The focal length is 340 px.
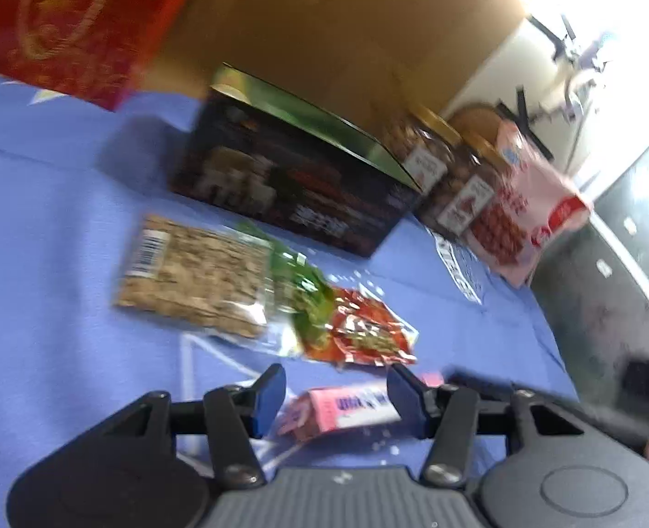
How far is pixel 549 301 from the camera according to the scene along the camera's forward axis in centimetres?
64.6

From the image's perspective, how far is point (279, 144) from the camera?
23.2 cm

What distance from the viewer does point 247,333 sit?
0.590 feet

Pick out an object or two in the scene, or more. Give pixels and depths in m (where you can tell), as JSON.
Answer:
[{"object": "brown cardboard wall", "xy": [334, 36], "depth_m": 0.370}, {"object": "blue cloth", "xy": [58, 206], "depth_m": 0.161}, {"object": "red bag", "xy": [76, 36]}, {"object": "black box", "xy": [297, 192], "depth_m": 0.262}, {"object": "pink-white bag", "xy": [527, 210], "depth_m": 0.497}]

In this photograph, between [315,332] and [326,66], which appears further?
[326,66]

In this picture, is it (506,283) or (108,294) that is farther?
(506,283)

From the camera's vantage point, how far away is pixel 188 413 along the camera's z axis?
0.084m

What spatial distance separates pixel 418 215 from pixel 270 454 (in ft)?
1.407

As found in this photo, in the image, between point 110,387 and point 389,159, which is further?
point 389,159

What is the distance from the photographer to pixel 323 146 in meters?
0.241

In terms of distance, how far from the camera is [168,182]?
237 millimetres

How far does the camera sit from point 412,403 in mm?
101

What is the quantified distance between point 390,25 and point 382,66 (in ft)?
0.210

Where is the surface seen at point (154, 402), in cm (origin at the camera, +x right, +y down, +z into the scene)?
(-4.9, 3.8, 8.3)

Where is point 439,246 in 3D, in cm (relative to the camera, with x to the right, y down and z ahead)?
(16.5, -2.7, 47.4)

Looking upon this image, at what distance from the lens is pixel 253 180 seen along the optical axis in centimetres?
24.6

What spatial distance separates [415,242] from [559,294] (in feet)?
1.493

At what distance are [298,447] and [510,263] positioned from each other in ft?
1.748
